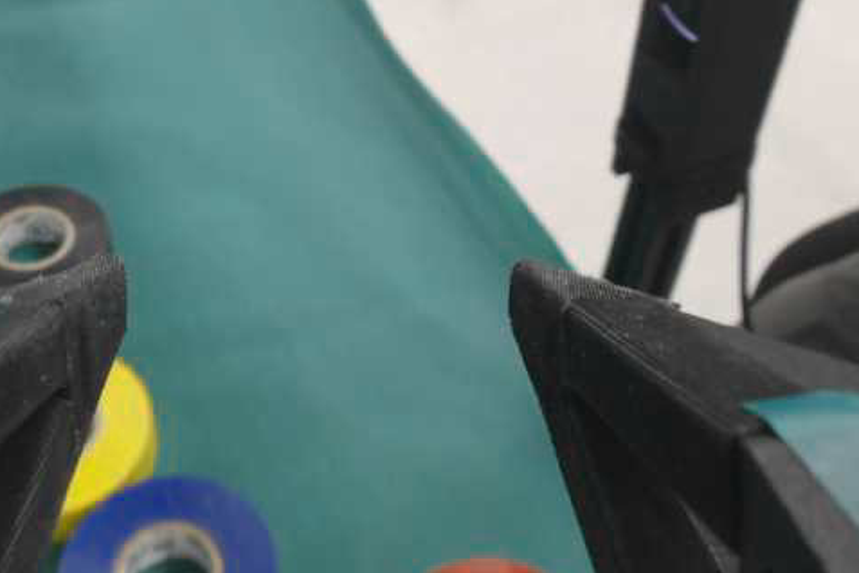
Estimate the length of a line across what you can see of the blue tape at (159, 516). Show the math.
True size ~ 7.3 cm
Edge pixels: (65, 550), (274, 550)
Apparent size = 274 - 65 = 209 px
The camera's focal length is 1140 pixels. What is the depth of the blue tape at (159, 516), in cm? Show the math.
Depth = focal length * true size / apparent size = 1140 * 7.3 / 209 = 39.8 cm
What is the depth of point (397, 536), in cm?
42.6
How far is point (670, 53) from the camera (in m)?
0.350
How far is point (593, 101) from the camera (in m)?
1.973
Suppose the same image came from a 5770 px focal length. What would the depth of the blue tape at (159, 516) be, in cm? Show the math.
Depth = focal length * true size / apparent size = 5770 * 7.3 / 209 = 201.5 cm
